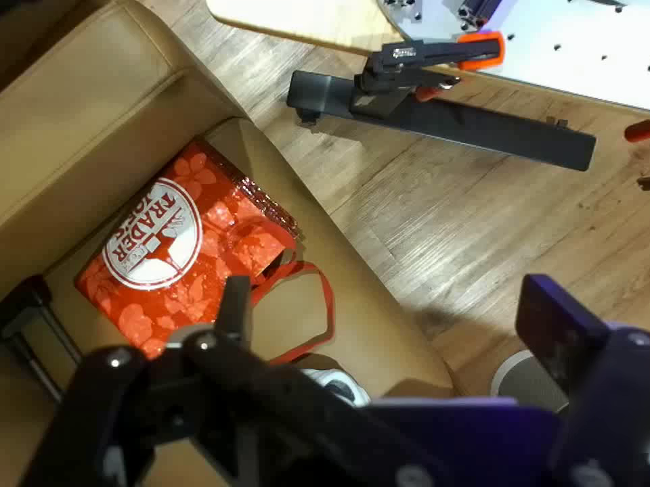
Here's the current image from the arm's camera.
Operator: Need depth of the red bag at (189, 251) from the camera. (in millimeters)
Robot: Approx. 695 mm
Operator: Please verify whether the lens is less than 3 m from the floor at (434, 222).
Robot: Yep
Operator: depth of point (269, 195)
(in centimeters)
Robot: Approx. 71.9 cm
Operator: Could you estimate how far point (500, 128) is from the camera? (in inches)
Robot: Approx. 43.0 in
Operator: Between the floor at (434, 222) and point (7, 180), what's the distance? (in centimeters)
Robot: Approx. 94.9 cm
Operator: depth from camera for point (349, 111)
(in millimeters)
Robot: Approx. 1076 mm
